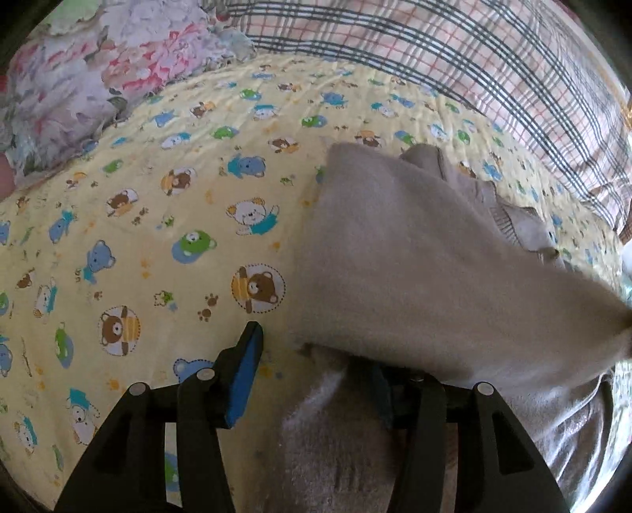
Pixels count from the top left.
Q: Tell me if the point at (264,392) is nearer to the camera than 15 cm. (yes/no)
A: yes
Q: Does the photo show a beige knit sweater? (yes/no)
A: yes
Q: Give the depth of the yellow bear-print sheet at (158,237) relative to the camera.
A: From the viewpoint of this photo, the yellow bear-print sheet at (158,237) is 14.1 cm away.
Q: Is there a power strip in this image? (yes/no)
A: no
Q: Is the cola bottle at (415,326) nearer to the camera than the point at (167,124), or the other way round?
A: I'd need a view that shows the cola bottle, and this one doesn't.
